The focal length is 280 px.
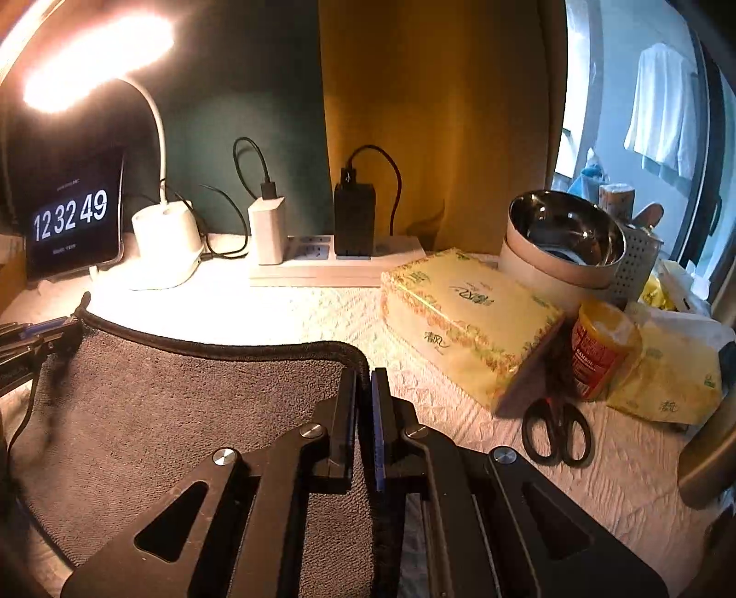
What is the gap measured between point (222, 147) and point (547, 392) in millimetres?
402

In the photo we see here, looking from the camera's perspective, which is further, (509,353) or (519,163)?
(519,163)

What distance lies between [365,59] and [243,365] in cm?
30.5

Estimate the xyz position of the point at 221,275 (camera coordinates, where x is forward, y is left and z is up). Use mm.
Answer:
(289, 161, 27)

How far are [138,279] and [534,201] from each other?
444mm

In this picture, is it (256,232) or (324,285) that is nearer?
(256,232)

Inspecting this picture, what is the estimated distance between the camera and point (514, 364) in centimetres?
14.0

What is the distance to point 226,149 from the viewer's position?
0.880ft

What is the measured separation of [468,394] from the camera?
7.11 inches

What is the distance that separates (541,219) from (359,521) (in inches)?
10.86

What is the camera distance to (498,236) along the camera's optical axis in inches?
11.87

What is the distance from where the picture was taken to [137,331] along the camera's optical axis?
205mm

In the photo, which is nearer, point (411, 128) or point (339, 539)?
point (339, 539)

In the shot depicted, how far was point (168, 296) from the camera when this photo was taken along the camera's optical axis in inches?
9.90

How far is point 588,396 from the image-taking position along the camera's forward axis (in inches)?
6.36

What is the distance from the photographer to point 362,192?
0.803ft

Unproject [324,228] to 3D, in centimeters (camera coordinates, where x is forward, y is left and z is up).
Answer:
(34.4, 5.0, 8.9)
